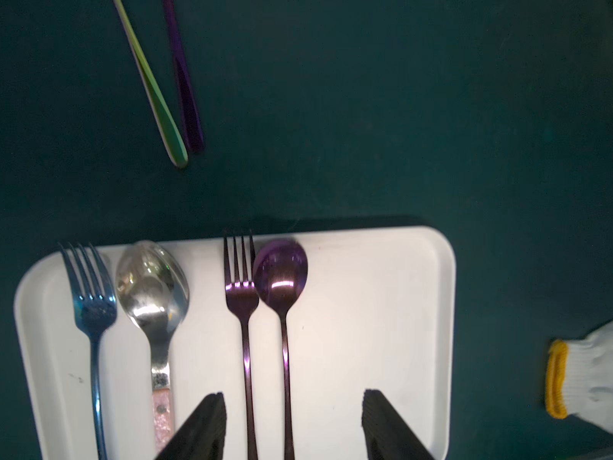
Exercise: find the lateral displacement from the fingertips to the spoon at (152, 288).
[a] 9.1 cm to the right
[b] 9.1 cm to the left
b
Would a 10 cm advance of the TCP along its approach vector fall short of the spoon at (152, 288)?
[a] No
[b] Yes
a
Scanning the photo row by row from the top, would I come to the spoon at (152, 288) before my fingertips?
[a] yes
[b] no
a
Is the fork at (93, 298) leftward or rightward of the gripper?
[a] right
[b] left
b
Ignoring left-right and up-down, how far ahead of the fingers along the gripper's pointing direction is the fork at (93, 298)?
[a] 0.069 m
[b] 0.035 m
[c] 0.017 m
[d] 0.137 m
a
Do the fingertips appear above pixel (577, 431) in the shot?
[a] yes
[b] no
a
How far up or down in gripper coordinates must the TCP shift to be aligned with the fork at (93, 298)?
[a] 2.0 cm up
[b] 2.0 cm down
b
